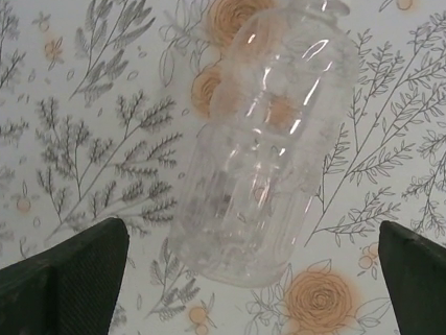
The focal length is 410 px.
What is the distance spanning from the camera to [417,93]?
224 mm

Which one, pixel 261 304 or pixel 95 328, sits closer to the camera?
pixel 95 328

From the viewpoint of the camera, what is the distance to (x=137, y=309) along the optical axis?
10.47 inches

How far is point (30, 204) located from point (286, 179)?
0.16 meters

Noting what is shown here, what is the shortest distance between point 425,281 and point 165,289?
189 millimetres

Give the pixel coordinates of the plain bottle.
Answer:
(268, 134)

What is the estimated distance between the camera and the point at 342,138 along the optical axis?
0.764 ft

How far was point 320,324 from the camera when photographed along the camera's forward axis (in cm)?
25.3

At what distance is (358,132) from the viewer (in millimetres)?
231

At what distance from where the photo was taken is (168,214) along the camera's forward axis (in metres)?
0.25

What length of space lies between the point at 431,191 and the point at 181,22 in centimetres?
17.4

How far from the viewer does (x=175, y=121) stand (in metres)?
0.24

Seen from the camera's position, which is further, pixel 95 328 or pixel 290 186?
pixel 290 186

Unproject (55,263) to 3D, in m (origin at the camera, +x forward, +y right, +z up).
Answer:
(0.104, -0.042, -0.024)

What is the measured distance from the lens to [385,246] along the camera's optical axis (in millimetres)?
136

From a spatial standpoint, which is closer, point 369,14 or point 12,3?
point 369,14

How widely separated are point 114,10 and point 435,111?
19.0 cm

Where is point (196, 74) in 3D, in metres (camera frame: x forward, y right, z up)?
(0.236, -0.015, 0.053)
